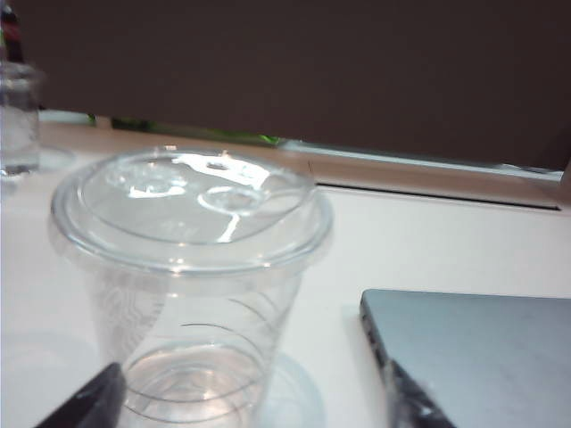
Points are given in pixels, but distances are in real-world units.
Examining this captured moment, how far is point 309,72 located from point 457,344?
0.443 meters

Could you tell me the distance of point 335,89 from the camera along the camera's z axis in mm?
610

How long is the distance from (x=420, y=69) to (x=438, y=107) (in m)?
0.068

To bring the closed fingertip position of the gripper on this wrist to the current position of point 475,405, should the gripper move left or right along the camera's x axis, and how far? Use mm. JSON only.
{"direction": "right", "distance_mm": 115}

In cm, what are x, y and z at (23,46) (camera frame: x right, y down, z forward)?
(-36.8, -23.0, 55.3)

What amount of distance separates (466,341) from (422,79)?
0.444 metres

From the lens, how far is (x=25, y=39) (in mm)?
548

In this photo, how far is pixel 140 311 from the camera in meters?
0.289

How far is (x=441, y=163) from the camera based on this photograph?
709 mm

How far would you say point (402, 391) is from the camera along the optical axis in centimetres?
8.7

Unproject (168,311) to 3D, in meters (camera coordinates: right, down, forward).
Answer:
(-0.090, 0.070, 0.293)

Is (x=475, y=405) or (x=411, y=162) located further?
(x=411, y=162)

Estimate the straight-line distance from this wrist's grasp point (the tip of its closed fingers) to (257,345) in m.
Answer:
0.189

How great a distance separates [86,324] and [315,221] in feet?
0.798

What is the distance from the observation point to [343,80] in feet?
1.983

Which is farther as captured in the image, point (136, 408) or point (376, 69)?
point (376, 69)

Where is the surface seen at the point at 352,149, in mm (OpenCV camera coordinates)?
(101, -111, 685)

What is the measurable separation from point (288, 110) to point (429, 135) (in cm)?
23.4

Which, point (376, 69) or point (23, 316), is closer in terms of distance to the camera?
point (23, 316)

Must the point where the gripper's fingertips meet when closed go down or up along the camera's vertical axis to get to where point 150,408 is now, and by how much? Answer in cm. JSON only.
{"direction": "down", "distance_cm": 6.9}

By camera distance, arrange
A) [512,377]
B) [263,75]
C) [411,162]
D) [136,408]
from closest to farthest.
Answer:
[136,408] < [512,377] < [263,75] < [411,162]

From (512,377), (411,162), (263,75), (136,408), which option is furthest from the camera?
(411,162)

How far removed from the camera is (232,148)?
2.048ft

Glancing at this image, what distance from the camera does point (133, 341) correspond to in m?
0.265

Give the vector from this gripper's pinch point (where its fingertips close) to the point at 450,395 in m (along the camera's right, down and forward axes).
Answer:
(0.101, 0.068, 0.144)

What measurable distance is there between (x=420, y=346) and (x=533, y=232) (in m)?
0.332

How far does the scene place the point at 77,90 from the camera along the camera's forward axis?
0.587m
